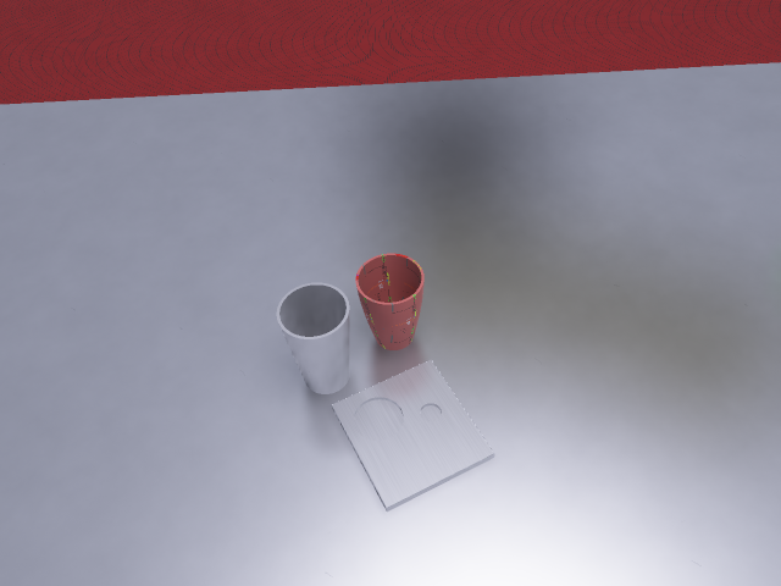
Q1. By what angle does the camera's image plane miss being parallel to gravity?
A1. About 49°.

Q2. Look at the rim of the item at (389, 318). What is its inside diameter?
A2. About 65 mm.

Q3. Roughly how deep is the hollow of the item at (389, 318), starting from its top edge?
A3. About 92 mm.

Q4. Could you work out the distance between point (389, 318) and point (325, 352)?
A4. About 80 mm.

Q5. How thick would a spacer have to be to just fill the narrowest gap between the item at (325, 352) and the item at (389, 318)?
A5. About 21 mm.

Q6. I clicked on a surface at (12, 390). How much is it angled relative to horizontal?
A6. About 0°.

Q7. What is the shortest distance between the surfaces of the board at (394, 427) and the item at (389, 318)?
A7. About 30 mm.

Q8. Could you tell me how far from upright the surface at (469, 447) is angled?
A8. About 90°.

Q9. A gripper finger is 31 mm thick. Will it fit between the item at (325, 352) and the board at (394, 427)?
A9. No.

